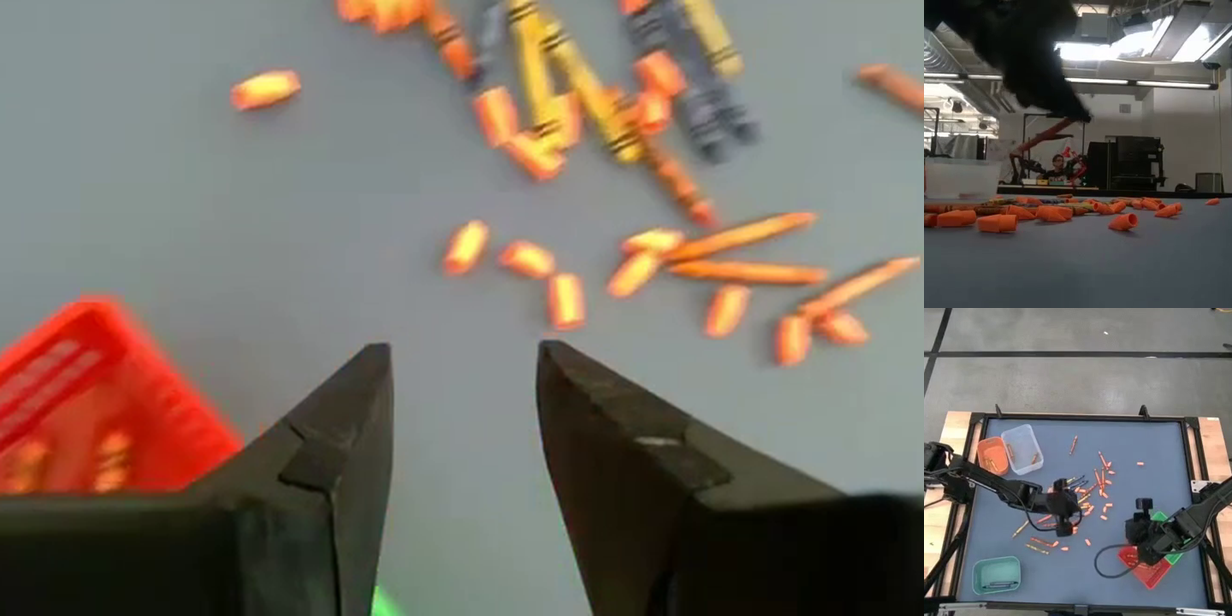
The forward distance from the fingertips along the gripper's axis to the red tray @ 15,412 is 0.070 m.
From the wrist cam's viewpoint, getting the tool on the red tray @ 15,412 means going down.
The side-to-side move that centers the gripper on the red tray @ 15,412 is 0.136 m to the left.
